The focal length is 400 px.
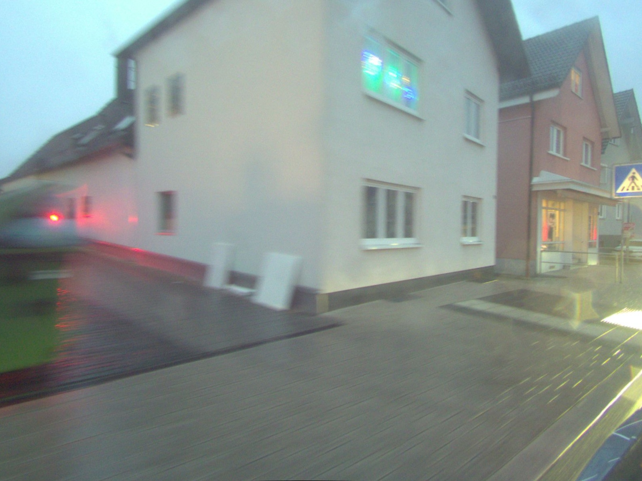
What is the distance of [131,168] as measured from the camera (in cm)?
1153

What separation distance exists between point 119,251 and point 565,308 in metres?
11.8

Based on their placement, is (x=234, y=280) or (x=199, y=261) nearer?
(x=234, y=280)

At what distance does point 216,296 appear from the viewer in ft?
24.3

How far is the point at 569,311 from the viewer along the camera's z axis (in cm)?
770

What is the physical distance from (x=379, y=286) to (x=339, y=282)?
1.22m

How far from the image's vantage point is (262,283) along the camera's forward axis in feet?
23.9

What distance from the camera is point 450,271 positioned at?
10285mm

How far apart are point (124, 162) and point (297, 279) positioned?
26.2ft

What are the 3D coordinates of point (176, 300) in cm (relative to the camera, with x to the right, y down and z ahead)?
(-253, 101, 687)

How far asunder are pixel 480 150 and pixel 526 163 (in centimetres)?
582

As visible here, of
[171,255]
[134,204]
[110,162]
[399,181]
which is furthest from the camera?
[110,162]

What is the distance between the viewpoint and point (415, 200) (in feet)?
30.0

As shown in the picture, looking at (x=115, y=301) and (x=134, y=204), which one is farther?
(x=134, y=204)

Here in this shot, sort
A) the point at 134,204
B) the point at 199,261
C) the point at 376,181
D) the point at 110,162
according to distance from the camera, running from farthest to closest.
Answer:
the point at 110,162
the point at 134,204
the point at 199,261
the point at 376,181

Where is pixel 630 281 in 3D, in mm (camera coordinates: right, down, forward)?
(10296, 1310, 13710)

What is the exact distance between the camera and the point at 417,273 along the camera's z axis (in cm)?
894

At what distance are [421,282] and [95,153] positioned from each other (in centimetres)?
1142

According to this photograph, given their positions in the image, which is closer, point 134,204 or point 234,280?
point 234,280

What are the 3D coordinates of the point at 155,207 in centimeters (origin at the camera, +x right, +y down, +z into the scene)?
(-450, -86, 1061)

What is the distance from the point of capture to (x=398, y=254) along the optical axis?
8359mm

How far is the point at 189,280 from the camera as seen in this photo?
8879 millimetres

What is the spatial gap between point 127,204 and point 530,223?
48.3ft
